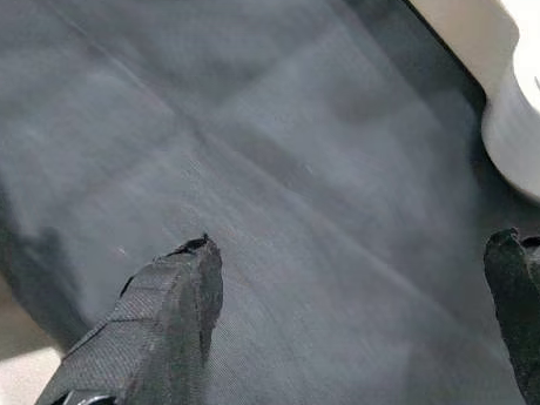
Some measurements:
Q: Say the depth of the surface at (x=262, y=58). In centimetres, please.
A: 21.1
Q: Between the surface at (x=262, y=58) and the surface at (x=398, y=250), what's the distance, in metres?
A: 0.104
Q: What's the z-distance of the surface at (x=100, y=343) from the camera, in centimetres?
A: 7.0
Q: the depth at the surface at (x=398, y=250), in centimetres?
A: 17.0
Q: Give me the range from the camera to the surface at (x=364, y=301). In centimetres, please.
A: 16.2
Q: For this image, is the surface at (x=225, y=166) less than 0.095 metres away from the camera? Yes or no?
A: no
